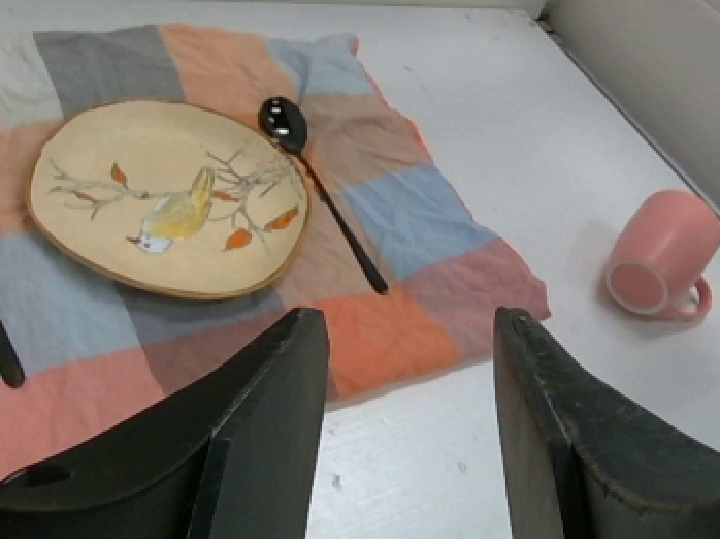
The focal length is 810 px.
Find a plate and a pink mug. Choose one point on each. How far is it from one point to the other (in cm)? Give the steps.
Plate: pixel (168, 197), depth ≈ 59.1 cm
Pink mug: pixel (667, 244), depth ≈ 68.6 cm
Offset in the image plane ≈ 39.5 cm
Depth offset = 68.6 − 59.1 = 9.5 cm
Distance = √(offset in the image plane² + depth offset²) = √(39.5² + 9.5²) = 40.6 cm
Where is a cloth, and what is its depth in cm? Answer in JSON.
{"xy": [108, 347], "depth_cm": 49.3}
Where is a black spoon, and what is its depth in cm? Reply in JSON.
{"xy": [281, 120], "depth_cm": 68.1}
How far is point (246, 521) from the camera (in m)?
0.09
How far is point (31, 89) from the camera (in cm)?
59.5
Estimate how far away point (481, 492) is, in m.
0.53
